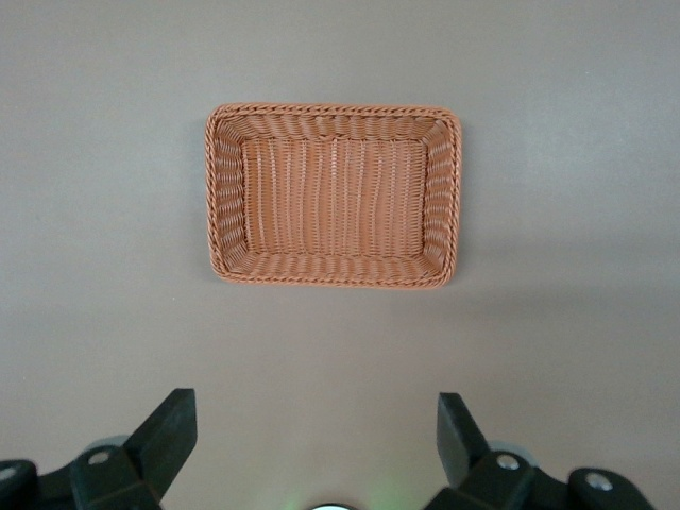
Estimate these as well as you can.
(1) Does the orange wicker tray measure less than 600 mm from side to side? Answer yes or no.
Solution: Yes
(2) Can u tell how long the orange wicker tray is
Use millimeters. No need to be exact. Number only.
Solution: 343
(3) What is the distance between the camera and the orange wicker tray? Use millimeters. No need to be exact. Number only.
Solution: 615
